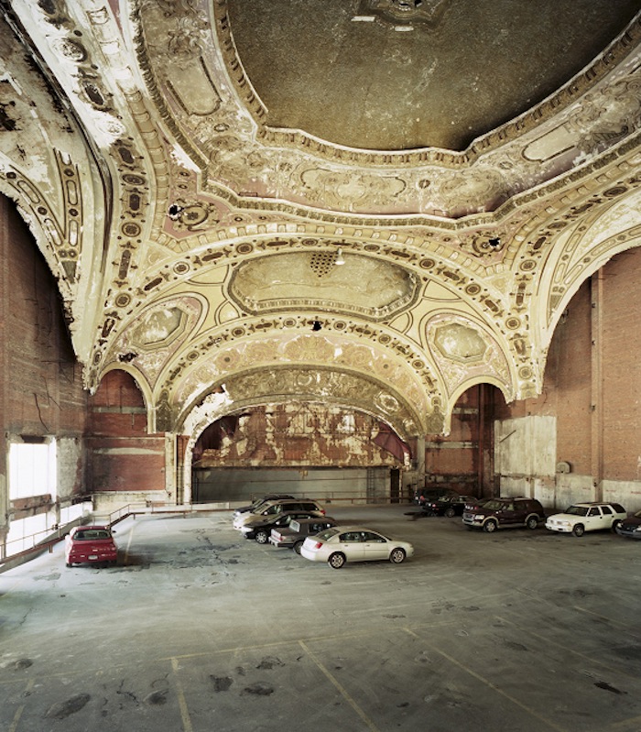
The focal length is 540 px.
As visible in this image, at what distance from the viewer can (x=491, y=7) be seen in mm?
9633

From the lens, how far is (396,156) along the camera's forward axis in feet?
44.8

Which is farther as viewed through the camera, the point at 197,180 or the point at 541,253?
the point at 541,253

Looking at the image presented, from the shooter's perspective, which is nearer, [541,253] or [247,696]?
[247,696]

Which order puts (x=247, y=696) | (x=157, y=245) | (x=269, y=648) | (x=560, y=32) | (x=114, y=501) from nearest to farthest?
(x=247, y=696) → (x=269, y=648) → (x=560, y=32) → (x=157, y=245) → (x=114, y=501)

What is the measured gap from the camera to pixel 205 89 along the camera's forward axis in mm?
10805

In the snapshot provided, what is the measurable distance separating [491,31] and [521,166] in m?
4.43

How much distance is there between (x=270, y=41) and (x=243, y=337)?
14.5m

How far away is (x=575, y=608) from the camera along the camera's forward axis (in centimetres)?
1053

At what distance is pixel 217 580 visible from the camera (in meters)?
12.5

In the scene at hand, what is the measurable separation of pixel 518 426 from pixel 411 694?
21.2 metres

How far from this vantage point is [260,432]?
27766 mm

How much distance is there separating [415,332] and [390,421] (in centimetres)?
597

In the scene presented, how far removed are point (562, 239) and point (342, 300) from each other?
8806 mm

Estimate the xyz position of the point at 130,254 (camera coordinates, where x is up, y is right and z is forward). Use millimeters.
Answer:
(3350, -5698, 16109)

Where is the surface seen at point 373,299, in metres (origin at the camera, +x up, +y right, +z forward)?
(2.81, 2.22, 22.61)

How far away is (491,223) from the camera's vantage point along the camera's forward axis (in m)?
15.9

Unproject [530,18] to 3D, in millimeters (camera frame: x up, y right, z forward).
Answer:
(6375, 3860, 9867)

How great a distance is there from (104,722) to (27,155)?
12.0 m

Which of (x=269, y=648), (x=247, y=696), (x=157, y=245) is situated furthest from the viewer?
(x=157, y=245)

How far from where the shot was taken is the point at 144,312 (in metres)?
20.2

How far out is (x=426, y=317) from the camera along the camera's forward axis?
22594mm

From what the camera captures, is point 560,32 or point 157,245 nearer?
point 560,32
